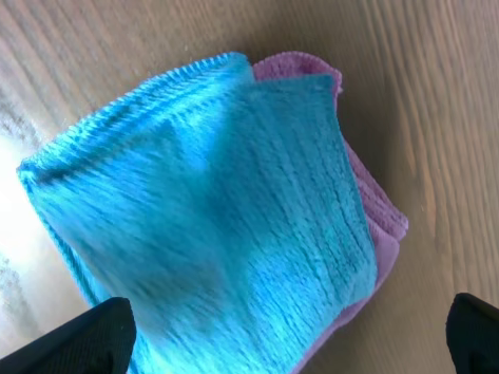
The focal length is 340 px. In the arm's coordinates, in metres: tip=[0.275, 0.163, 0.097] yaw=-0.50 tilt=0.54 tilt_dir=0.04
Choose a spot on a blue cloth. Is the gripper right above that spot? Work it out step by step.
Blue cloth: pixel (191, 189)
Where the gripper would land: (220, 248)
Error right in the picture ≈ -0.011 m
Error up in the picture ≈ 0.025 m
Picture right, in the arm's axes = (cos(yaw), sin(yaw)) = (cos(-0.50), sin(-0.50)) = (0.878, -0.479)
Picture up, in the arm's axes = (-sin(yaw), cos(yaw)) = (0.479, 0.878)
Move = error right * picture right + error up * picture up = -0.011 * (0.878, -0.479) + 0.025 * (0.479, 0.878) = (0.002, 0.027) m
New position = tip + move = (0.275, 0.163) + (0.002, 0.027) = (0.277, 0.190) m
Length of the move = sqrt(0.002^2 + 0.027^2) = 0.027 m
Lined up (within 0.02 m)? 0.027 >= 0.02, so no
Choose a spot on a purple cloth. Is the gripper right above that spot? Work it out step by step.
Purple cloth: pixel (292, 63)
Where the gripper would land: (220, 248)
Error right in the picture ≈ 0.041 m
Error up in the picture ≈ 0.079 m
Picture right, in the arm's axes = (cos(yaw), sin(yaw)) = (cos(-0.50), sin(-0.50)) = (0.878, -0.479)
Picture up, in the arm's axes = (-sin(yaw), cos(yaw)) = (0.479, 0.878)
Move = error right * picture right + error up * picture up = 0.041 * (0.878, -0.479) + 0.079 * (0.479, 0.878) = (0.074, 0.050) m
New position = tip + move = (0.275, 0.163) + (0.074, 0.050) = (0.349, 0.213) m
Length of the move = sqrt(0.074^2 + 0.050^2) = 0.089 m
Lined up (within 0.02 m)? 0.089 >= 0.02, so no
